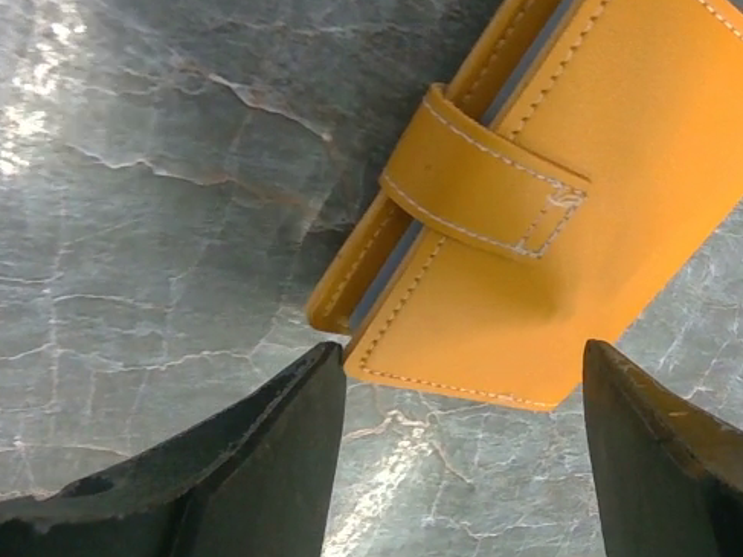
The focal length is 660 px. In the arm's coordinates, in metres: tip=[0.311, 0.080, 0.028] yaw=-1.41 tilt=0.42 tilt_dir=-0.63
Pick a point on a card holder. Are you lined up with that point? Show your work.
Card holder: pixel (618, 113)
Where the gripper would land: (461, 351)
Offset right in the image ≈ 0.030 m
Offset up in the image ≈ 0.054 m
Image right, in the arm's axes = (cos(yaw), sin(yaw)) = (cos(-1.41), sin(-1.41)) = (0.160, -0.987)
Image up, in the arm's axes = (-sin(yaw), cos(yaw)) = (0.987, 0.160)
Move = offset right · image right + offset up · image up = 0.030 · (0.160, -0.987) + 0.054 · (0.987, 0.160) = (0.058, -0.021) m
Goal = tip + move = (0.311, 0.080) + (0.058, -0.021) = (0.369, 0.059) m
Length of the move = √(0.058² + (-0.021)²) = 0.062 m
Lined up (within 0.02 m)? 0.062 ≥ 0.02, so no
